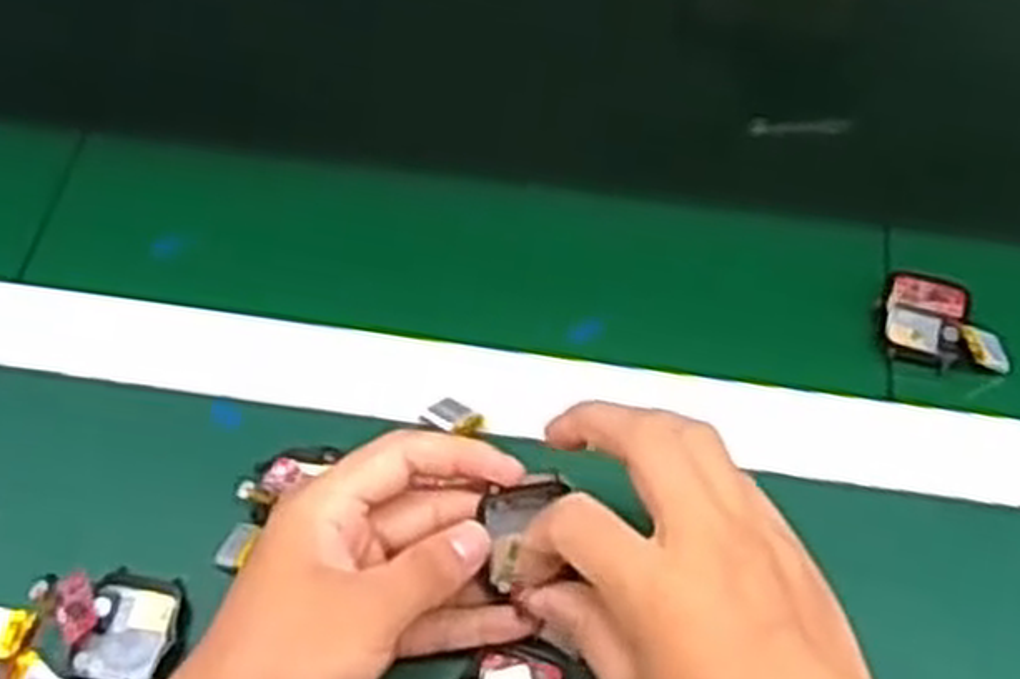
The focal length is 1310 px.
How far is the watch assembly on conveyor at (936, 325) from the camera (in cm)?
57.6
